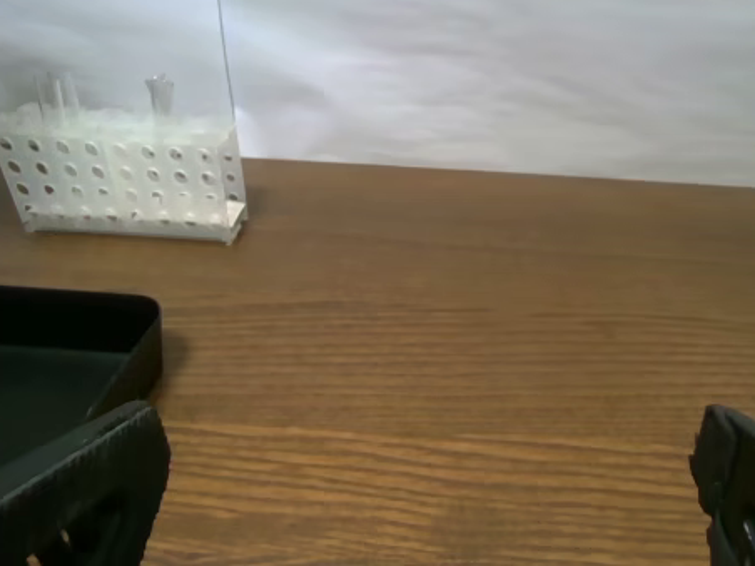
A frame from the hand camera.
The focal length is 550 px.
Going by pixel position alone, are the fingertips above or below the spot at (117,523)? The fingertips appear above the spot at (117,523) in the photo.
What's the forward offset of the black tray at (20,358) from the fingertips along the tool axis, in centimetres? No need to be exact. The axial distance from the jaws to the black tray at (20,358) is 19cm.
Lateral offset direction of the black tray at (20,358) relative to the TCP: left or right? Measured against the claw, the black tray at (20,358) lies left.
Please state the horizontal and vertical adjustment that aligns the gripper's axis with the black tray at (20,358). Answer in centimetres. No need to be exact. Aligning the claw with the black tray at (20,358) in the end effector's frame takes 26cm to the left and 13cm down.
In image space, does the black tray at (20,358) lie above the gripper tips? Yes.
